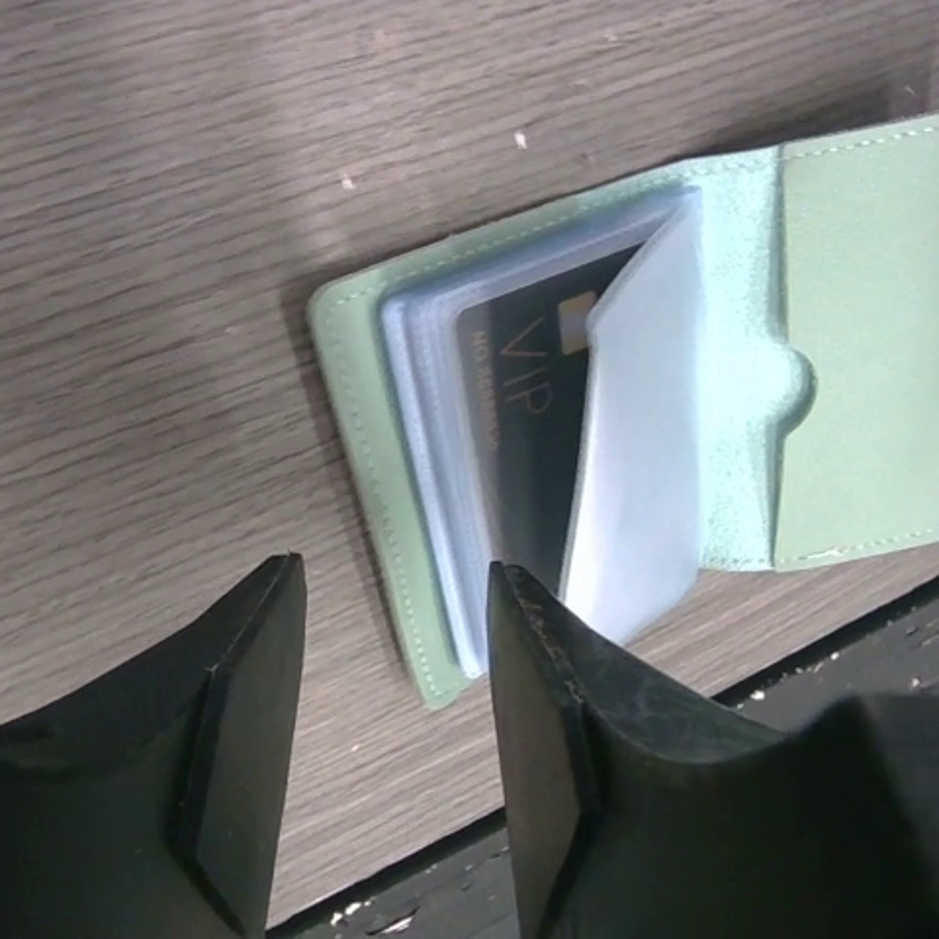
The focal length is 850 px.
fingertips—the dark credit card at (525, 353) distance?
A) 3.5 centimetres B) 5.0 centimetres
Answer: B
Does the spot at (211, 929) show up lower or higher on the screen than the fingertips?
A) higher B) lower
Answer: B
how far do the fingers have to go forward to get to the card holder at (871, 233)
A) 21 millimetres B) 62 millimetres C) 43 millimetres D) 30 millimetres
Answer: B
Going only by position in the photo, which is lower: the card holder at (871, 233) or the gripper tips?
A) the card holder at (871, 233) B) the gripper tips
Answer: B
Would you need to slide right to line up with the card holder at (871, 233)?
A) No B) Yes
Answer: B
